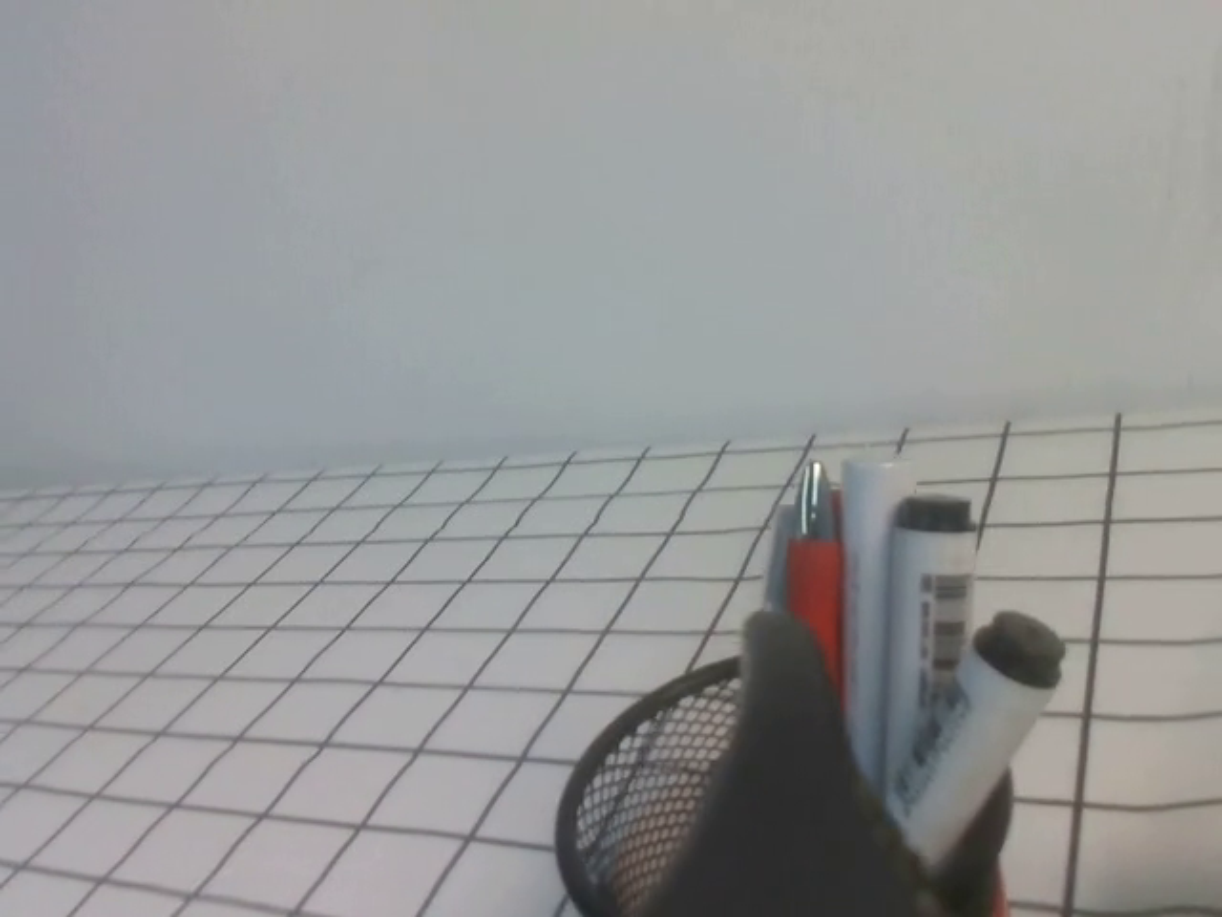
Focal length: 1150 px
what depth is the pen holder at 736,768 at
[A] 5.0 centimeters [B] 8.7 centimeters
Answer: [B]
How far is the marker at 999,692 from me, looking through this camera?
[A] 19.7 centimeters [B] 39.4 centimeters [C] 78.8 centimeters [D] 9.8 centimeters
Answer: [A]
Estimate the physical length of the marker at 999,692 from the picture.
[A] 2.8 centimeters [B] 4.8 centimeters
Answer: [B]
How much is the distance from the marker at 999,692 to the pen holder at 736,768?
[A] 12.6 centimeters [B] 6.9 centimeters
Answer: [A]
